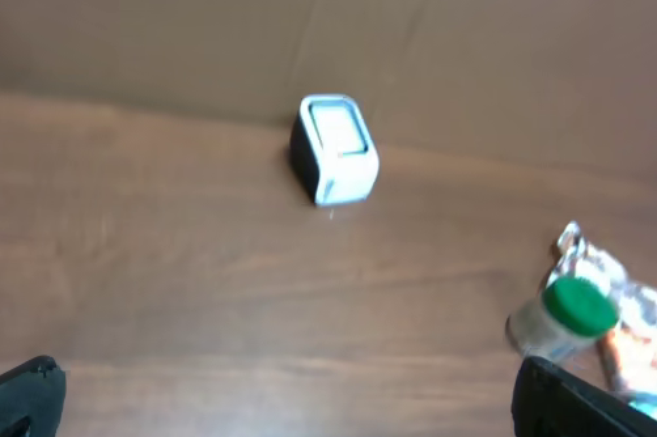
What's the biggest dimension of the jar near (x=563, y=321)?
Around 10.2 cm long.
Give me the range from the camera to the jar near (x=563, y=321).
I'd say 42.4 cm.
